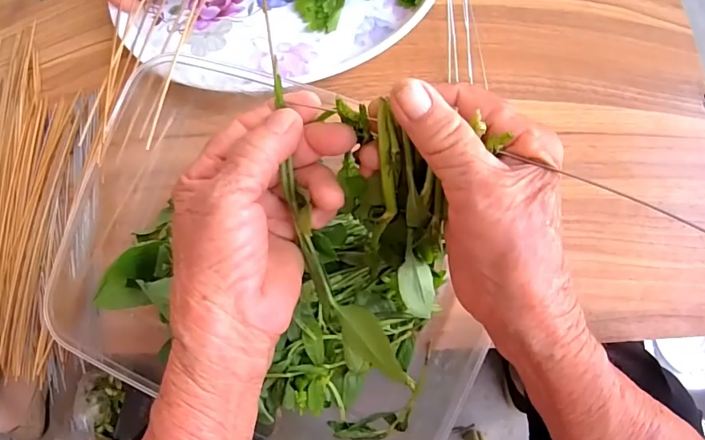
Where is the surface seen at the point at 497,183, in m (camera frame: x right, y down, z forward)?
(0.057, -0.016, 0.189)

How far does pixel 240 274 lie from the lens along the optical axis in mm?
216

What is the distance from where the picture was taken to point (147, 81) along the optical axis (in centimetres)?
42.6

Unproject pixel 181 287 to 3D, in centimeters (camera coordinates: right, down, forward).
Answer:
(-7.8, 3.0, 21.4)

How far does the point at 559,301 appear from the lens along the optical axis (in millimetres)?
195

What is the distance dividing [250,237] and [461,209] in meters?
0.093

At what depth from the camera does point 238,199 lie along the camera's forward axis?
21.4 cm

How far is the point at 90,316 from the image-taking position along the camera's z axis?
42.8 cm

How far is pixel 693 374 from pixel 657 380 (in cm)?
55.5

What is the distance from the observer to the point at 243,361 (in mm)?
222

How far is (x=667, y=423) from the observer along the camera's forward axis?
0.658ft

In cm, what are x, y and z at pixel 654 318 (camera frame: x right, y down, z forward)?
(29.3, 7.8, 40.3)

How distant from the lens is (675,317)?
402mm

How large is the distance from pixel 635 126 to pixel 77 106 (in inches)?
22.33

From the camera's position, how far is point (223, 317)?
0.213 metres

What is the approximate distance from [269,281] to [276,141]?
6.7cm
